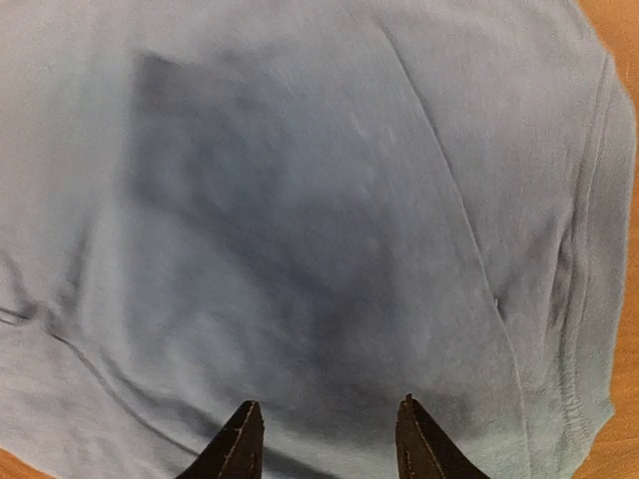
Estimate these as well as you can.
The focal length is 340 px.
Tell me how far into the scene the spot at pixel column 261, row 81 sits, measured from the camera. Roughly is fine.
Its depth is about 5 in.
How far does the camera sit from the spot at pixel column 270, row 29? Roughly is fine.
That's 5 in.
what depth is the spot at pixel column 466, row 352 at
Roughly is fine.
I'd estimate 4 in.
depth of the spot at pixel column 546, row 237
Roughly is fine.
The camera is 5 in from the spot at pixel column 546, row 237.
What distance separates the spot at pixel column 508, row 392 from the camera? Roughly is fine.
That's 4 in.
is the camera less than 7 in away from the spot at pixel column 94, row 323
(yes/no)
Yes
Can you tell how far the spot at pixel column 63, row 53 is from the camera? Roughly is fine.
The camera is 5 in from the spot at pixel column 63, row 53.
